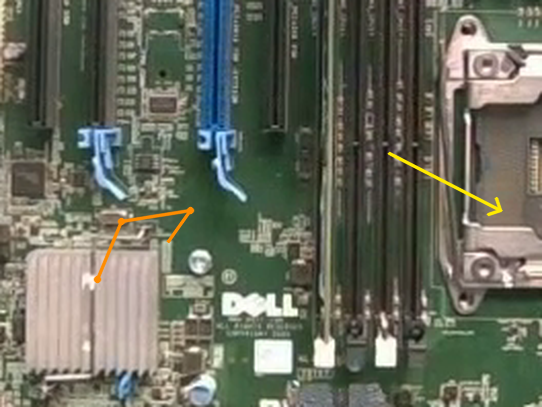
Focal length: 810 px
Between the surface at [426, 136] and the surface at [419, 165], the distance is 1 cm.
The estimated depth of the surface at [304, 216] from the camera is 29 cm.
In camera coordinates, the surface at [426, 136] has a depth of 28 cm.
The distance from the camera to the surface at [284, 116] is 28 cm.
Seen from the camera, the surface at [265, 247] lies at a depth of 29 cm.
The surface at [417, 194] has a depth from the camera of 28 cm.
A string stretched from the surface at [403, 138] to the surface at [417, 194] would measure 2 cm.
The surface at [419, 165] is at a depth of 28 cm.
